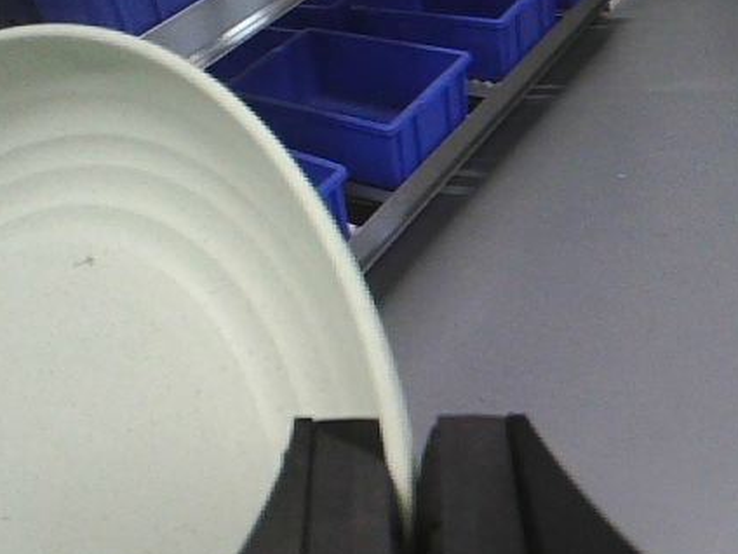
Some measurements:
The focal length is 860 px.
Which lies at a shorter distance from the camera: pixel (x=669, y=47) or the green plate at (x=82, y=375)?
The green plate at (x=82, y=375).

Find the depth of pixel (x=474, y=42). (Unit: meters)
Approx. 2.004 meters.

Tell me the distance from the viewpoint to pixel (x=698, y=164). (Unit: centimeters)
Approx. 193.9 centimeters.

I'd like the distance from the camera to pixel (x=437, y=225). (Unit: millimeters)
Approx. 2000 millimeters.

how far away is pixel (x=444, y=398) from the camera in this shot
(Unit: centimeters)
Approx. 157.0 centimeters.

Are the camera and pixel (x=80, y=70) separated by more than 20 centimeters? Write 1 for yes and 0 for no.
0

